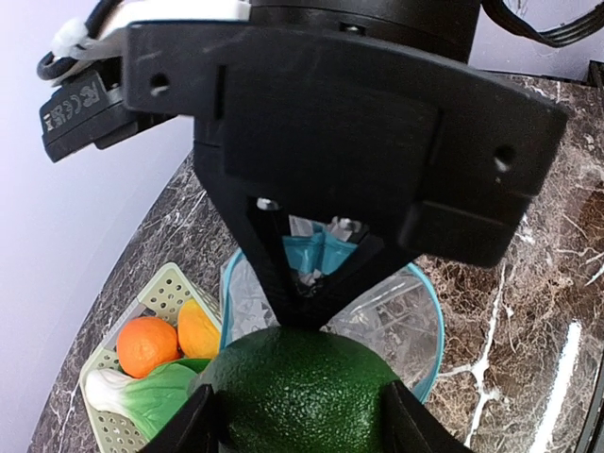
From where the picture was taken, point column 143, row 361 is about 0.285 m away.
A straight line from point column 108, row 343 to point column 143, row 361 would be 0.080 m long.
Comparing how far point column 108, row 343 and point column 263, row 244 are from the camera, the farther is point column 108, row 343.
